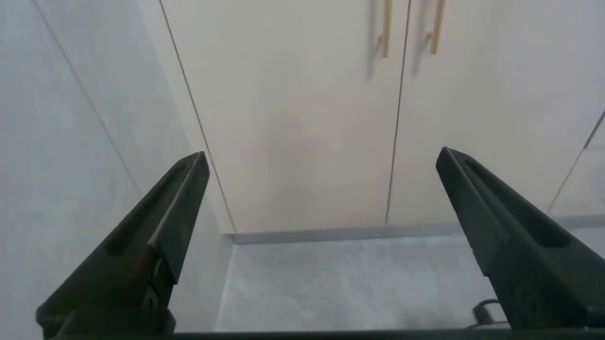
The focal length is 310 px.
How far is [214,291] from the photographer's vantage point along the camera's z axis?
736 mm

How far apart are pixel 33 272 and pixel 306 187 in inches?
19.90

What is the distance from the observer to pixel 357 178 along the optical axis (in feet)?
2.33

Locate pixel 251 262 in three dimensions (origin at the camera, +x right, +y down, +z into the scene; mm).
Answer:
(-144, 243, 860)

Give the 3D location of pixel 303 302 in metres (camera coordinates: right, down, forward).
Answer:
(0.000, 0.320, 0.773)

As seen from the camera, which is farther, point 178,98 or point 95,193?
point 178,98

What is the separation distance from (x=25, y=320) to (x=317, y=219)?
57.9 centimetres

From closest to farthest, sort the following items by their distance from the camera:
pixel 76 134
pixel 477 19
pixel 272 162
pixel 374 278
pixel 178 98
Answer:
pixel 76 134 < pixel 477 19 < pixel 178 98 < pixel 272 162 < pixel 374 278

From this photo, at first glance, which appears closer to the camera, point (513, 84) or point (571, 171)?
point (513, 84)

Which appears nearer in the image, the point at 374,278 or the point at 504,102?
the point at 504,102

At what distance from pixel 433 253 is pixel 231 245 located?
0.56 m

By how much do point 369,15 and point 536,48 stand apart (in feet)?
0.99

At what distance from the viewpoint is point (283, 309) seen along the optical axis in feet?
2.50

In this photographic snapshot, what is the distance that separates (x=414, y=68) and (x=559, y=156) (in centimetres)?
41.3

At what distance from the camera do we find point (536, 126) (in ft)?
2.07

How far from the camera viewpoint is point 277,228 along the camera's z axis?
80.0 centimetres

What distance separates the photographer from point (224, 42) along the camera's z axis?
1.717ft

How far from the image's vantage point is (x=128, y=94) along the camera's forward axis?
18.12 inches

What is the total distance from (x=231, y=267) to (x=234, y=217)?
6.23 inches

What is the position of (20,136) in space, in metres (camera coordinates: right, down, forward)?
(-0.275, -0.037, 0.296)

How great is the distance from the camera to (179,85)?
0.57m

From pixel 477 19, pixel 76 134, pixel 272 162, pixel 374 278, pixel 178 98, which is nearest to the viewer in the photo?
pixel 76 134

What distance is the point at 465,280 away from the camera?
790 millimetres
